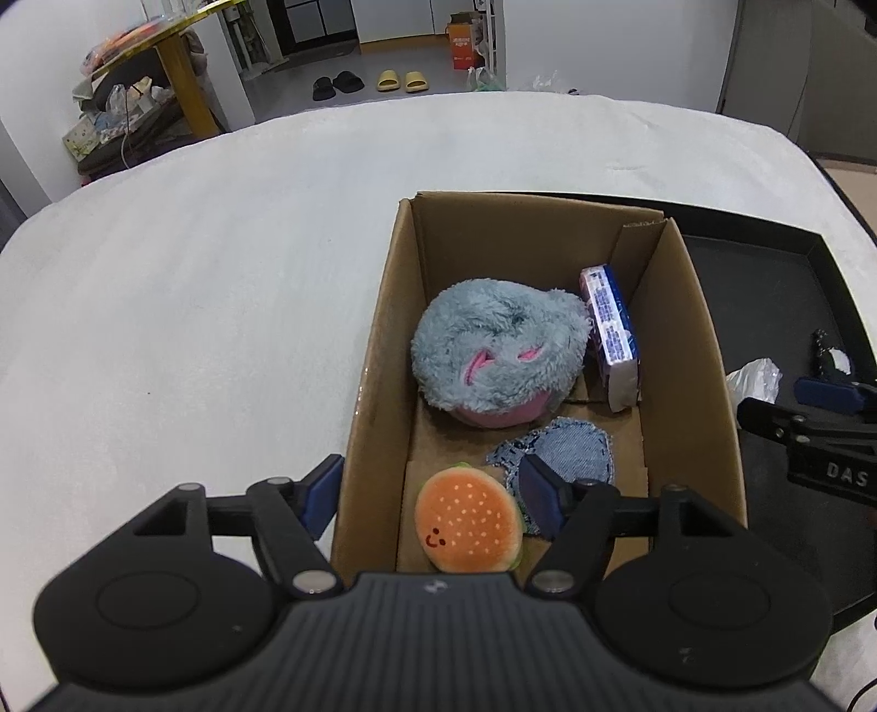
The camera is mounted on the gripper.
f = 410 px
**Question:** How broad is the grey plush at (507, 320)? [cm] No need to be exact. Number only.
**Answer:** 9

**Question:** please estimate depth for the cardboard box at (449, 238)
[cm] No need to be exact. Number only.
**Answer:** 23

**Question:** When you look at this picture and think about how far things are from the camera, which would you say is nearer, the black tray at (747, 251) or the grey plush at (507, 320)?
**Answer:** grey plush

